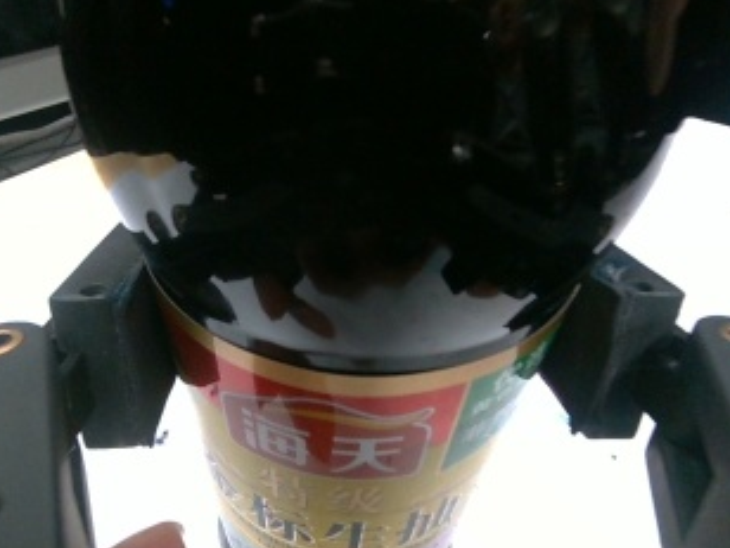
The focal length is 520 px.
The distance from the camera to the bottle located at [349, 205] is 6 cm.
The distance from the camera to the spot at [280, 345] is 7 cm.
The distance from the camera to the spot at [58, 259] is 34 cm.
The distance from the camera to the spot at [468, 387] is 8 cm.
